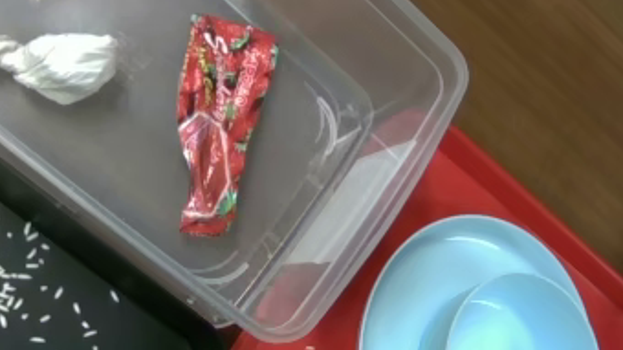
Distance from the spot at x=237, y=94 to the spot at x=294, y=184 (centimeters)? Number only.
6.6
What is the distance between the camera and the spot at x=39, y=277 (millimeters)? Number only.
305
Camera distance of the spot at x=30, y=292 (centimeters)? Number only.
30.2
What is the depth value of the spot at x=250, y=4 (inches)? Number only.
15.1
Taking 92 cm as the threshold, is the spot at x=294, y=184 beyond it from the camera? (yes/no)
No
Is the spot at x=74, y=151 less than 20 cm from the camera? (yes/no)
No
